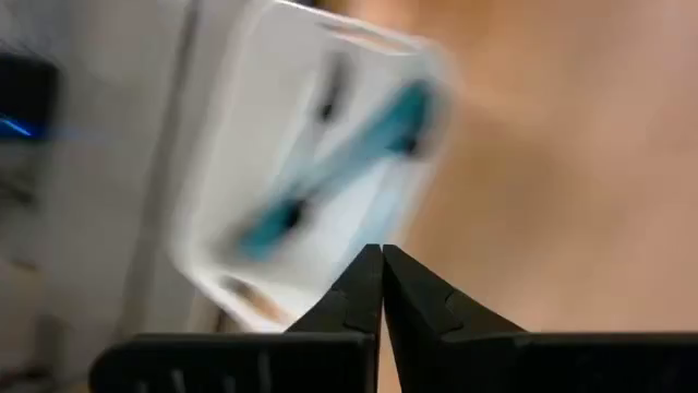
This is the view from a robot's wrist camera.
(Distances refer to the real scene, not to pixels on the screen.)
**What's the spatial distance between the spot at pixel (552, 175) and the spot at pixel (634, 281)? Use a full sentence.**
Going straight from the spot at pixel (552, 175) to the spot at pixel (634, 281) covers 0.07 m.

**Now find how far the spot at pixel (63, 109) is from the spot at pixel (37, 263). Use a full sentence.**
Measured in 3D, the distance from the spot at pixel (37, 263) to the spot at pixel (63, 109) is 1.16 m.

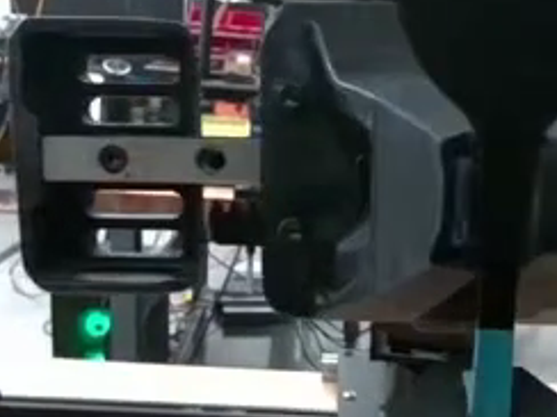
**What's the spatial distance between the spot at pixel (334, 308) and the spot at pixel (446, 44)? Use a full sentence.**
Going straight from the spot at pixel (334, 308) to the spot at pixel (446, 44) covers 0.06 m.

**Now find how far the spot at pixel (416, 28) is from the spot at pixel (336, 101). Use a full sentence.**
Measured in 3D, the distance from the spot at pixel (336, 101) to the spot at pixel (416, 28) is 0.05 m.

